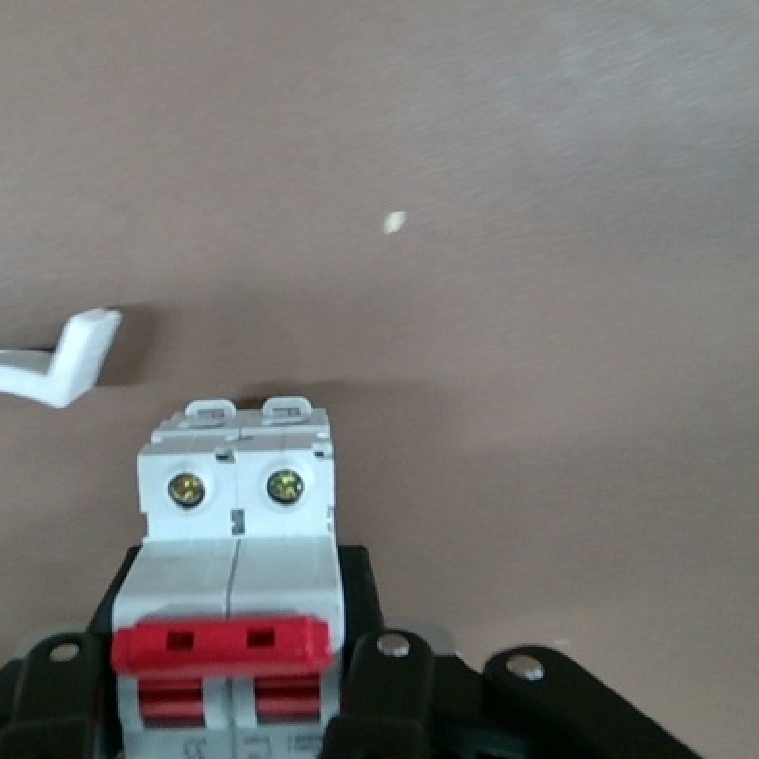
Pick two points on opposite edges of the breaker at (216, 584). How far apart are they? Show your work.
True size ≈ 3.7 cm
Endpoints: (120, 584), (340, 584)
Apparent size = 340 - 120 = 220 px
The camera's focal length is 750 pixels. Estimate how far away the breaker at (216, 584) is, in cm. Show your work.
Distance = focal length * true size / apparent size = 750 * 3.7 / 220 = 12.6 cm
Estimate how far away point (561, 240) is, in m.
0.178
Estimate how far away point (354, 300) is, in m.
0.183
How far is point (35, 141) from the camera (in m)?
0.183
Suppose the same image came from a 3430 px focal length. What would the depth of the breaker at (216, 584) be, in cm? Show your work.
Distance = focal length * true size / apparent size = 3430 * 3.7 / 220 = 57.7 cm
